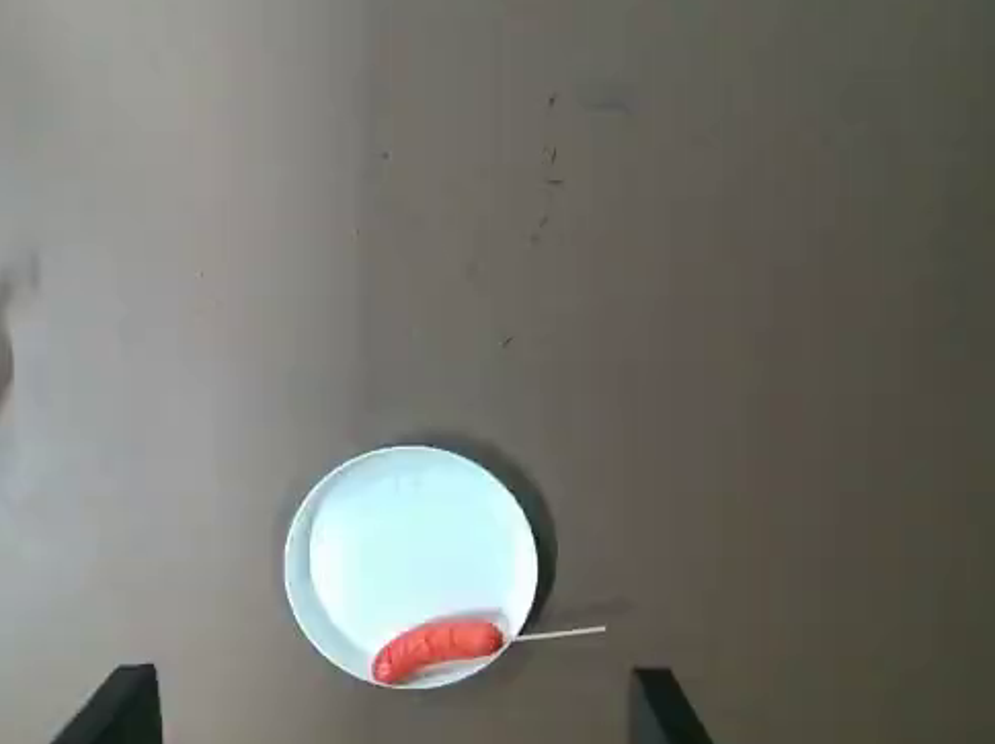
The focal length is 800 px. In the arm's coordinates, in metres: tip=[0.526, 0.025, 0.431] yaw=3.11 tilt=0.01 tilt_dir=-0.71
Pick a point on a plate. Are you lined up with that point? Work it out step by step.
Plate: at (407, 538)
Where the gripper would land: (441, 409)
Error right in the image ≈ -0.026 m
Error up in the image ≈ -0.095 m
Image right, in the arm's axes = (cos(yaw), sin(yaw)) = (cos(3.11), sin(3.11)) = (-1.000, 0.032)
Image up, in the arm's axes = (-sin(yaw), cos(yaw)) = (-0.032, -1.000)
Move = error right × image right + error up × image up = -0.026 × (-1.000, 0.032) + (-0.095) × (-0.032, -1.000) = (0.029, 0.094) m
Goal = tip + move = (0.526, 0.025) + (0.029, 0.094) = (0.555, 0.119) m
Distance to move = √(0.029² + 0.094²) = 0.098 m
Lined up (within 0.02 m)? 0.098 ≥ 0.02, so no
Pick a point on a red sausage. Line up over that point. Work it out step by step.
Red sausage: at (448, 640)
Where the gripper would land: (441, 409)
Error right in the image ≈ 0.004 m
Error up in the image ≈ -0.165 m
Image right, in the arm's axes = (cos(yaw), sin(yaw)) = (cos(3.11), sin(3.11)) = (-1.000, 0.032)
Image up, in the arm's axes = (-sin(yaw), cos(yaw)) = (-0.032, -1.000)
Move = error right × image right + error up × image up = 0.004 × (-1.000, 0.032) + (-0.165) × (-0.032, -1.000) = (0.001, 0.165) m
Goal = tip + move = (0.526, 0.025) + (0.001, 0.165) = (0.527, 0.190) m
Distance to move = √(0.001² + 0.165²) = 0.165 m
Lined up before moving (within 0.02 m)? 0.165 ≥ 0.02, so no
